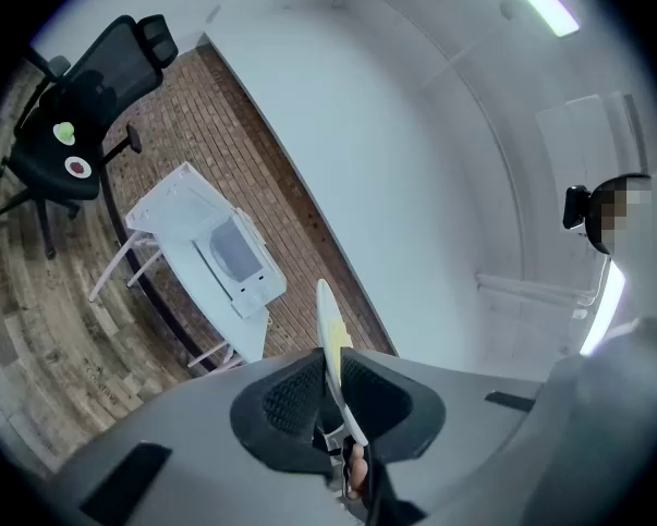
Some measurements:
Does the spot at <364, 218> fall at a range of less than 8 feet from the camera?
A: Yes
B: No
A
What's the spatial distance between the spot at <316, 118> and the spot at <364, 218>?
A: 2.6 feet
B: 4.3 feet
C: 1.6 feet
D: 1.0 feet
A
Which of these two is further from the camera: the spot at <439, 182>, the spot at <470, 278>?
A: the spot at <470, 278>
B: the spot at <439, 182>
A
Compute the depth of the spot at <359, 290> in camera coordinates.
A: 4.3 feet
B: 8.9 feet
C: 2.1 feet
D: 1.0 feet
A
Depth reading at the spot at <333, 272>?
A: 1.9 feet
B: 0.4 feet
C: 0.9 feet
D: 4.1 feet
D
